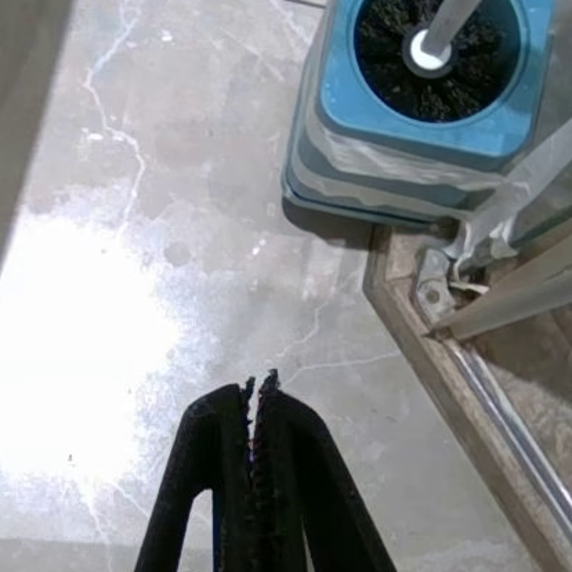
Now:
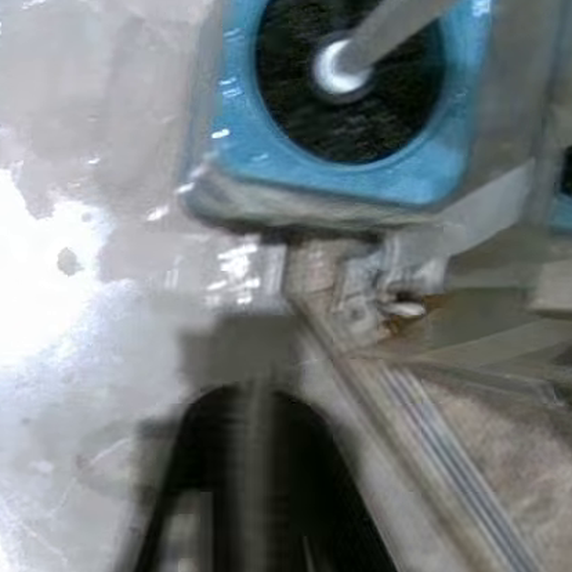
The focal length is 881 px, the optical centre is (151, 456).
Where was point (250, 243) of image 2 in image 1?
[339, 246]
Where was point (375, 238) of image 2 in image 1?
[451, 230]
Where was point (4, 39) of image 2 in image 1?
[140, 68]
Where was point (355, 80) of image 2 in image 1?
[440, 57]
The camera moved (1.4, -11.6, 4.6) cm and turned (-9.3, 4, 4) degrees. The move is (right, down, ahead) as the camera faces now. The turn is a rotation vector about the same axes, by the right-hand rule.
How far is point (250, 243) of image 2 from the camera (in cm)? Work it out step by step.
Match in image 1: (339, 246)
Lens distortion: small
Corrected for the turn = (339, 246) rotated by (9.3, -4, -4) degrees = (263, 80)
Shift in y = 80 - 243 = -163 px
Pixels from centre = 80 - 456 = -376 px
Depth = (focal length * move down - pixels from centre * move ahead) / shift = (881 * (-11.6) - (-376) * 4.6) / (-163) = (-10219.6 - (-1729.6)) / (-163) = -8490 / (-163) = 52.1 cm
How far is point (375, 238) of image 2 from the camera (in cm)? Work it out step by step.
Match in image 1: (451, 230)
Lens distortion: small
Corrected for the turn = (451, 230) rotated by (9.3, -4, -4) degrees = (377, 57)
Shift in y = 57 - 238 = -181 px
Pixels from centre = 57 - 456 = -399 px
Depth = (focal length * move down - pixels from centre * move ahead) / shift = (881 * (-11.6) - (-399) * 4.6) / (-181) = (-10219.6 - (-1835.4)) / (-181) = -8384.2 / (-181) = 46.3 cm
